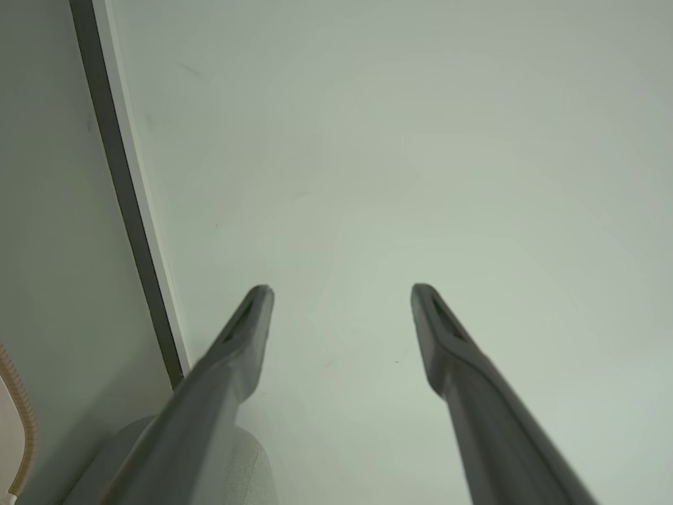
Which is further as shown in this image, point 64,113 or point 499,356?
point 499,356

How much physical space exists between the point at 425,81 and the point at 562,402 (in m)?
0.807

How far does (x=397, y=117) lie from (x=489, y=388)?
578mm

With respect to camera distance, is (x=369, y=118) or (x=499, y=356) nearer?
(x=369, y=118)

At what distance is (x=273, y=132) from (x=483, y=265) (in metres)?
0.475

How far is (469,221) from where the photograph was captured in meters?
0.649

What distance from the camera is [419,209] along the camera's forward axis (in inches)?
25.47

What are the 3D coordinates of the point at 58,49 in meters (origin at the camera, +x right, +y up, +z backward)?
(-0.439, 0.322, -0.527)

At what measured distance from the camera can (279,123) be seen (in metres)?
0.601

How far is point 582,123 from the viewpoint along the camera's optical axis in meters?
0.560

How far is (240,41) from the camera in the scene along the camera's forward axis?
1.814 feet

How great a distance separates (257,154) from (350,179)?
174 millimetres

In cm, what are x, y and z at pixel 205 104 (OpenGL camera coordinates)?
(-22.7, 25.7, -59.7)

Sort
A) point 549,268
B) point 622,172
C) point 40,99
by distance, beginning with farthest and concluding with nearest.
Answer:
point 549,268
point 622,172
point 40,99

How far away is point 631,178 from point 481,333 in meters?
0.399

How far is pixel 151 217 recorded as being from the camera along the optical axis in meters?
0.686

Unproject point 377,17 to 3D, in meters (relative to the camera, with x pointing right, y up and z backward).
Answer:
(0.063, 0.357, -0.527)

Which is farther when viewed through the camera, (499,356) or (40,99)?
(499,356)

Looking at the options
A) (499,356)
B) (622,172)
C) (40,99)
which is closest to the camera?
(40,99)

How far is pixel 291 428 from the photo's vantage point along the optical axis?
93.4 cm

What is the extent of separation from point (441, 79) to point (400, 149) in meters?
0.123

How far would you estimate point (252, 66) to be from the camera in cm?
56.8

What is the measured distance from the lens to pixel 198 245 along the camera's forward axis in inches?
28.13
